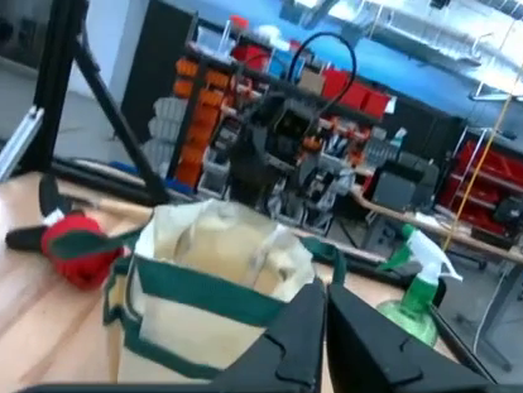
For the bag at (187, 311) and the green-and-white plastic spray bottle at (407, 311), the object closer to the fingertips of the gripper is the bag.
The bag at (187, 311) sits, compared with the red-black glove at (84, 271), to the right in the photo.
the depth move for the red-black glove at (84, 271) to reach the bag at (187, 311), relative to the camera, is closer
